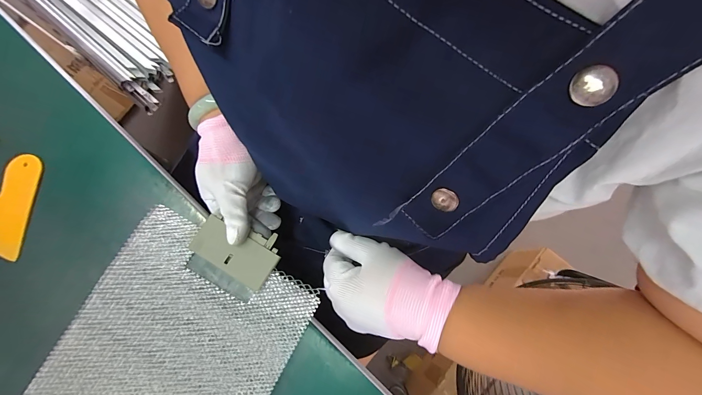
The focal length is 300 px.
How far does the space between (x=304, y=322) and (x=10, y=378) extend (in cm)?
28.4

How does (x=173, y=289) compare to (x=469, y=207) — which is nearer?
(x=469, y=207)

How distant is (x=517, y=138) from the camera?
0.417 ft

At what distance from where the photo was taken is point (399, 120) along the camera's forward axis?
15.8 cm

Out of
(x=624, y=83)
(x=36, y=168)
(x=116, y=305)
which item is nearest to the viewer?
(x=624, y=83)

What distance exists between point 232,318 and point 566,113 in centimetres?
30.9

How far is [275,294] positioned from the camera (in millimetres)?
295

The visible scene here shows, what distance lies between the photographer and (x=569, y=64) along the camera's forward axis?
0.112 meters

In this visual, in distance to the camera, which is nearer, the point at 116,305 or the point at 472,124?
the point at 472,124

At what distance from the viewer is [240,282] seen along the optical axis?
301mm

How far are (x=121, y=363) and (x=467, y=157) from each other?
36.4cm

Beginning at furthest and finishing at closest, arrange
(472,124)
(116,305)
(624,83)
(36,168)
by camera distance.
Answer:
(36,168) > (116,305) > (472,124) > (624,83)

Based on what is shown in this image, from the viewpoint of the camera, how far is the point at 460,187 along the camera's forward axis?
0.156 m

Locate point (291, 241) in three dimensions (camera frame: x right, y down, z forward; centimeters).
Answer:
(-7.2, 5.4, 36.1)

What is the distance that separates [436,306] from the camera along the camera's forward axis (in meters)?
0.231

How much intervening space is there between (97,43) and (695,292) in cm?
77.4

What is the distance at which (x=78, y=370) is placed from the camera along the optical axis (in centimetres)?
28.3

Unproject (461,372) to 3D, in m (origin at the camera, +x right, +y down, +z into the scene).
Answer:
(0.238, 0.377, 0.641)

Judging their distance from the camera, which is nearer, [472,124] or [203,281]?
[472,124]

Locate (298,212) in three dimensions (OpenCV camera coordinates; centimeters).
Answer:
(-6.0, 1.7, 34.0)

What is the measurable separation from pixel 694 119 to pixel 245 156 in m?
0.291

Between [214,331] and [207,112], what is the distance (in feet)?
0.702

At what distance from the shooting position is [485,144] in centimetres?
13.7
